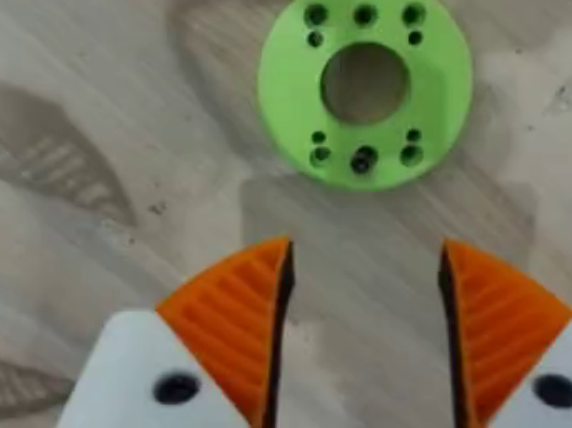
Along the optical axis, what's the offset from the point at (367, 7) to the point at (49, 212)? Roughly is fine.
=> 61 millimeters
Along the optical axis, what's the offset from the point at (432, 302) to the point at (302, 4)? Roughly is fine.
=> -66 millimeters
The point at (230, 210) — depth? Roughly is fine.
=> 292 millimeters
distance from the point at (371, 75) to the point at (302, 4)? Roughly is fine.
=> 45 millimeters
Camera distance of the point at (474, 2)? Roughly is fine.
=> 250 millimeters
